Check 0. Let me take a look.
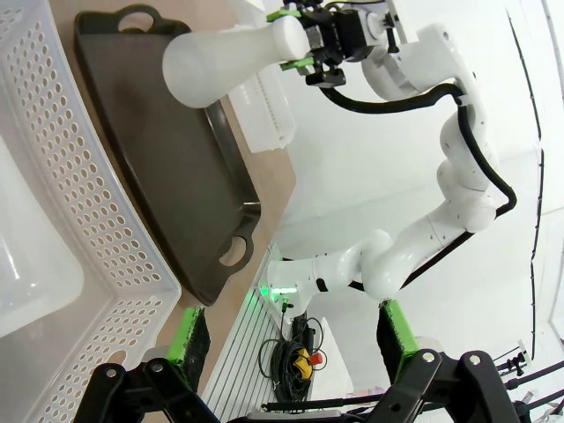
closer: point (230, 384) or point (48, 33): Point (48, 33)
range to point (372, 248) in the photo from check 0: 36.5 inches
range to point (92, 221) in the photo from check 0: 9.5 inches
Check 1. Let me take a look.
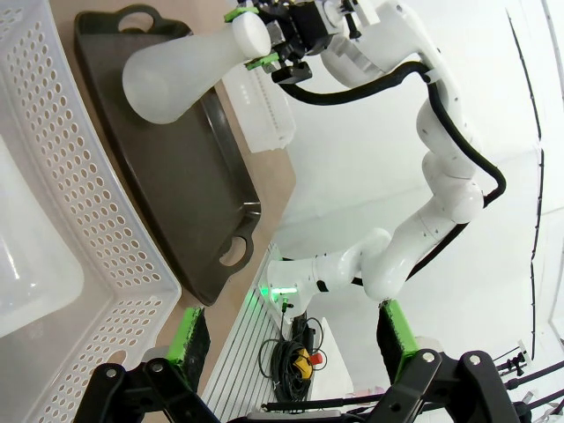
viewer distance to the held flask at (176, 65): 12.1 inches
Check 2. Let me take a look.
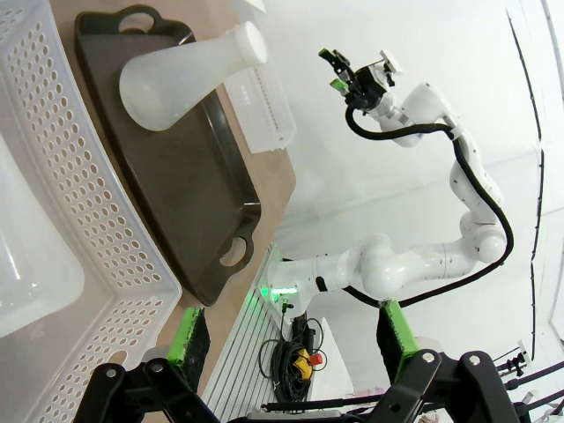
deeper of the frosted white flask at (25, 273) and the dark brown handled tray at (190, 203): The dark brown handled tray
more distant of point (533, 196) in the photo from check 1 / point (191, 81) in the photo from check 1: Point (533, 196) in the photo from check 1
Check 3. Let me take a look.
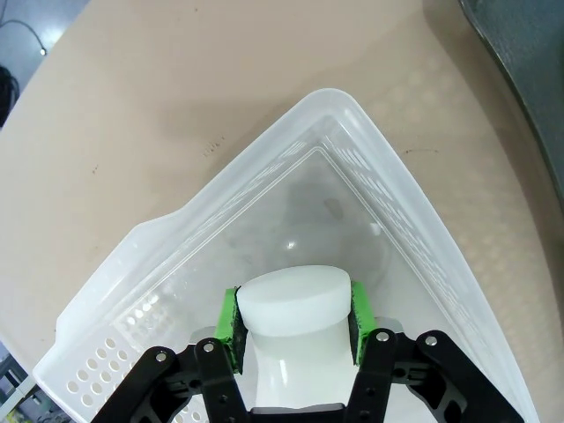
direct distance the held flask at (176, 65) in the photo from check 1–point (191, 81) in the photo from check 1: 1.0 inches
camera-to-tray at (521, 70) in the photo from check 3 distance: 4.9 inches
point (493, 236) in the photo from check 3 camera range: 6.2 inches
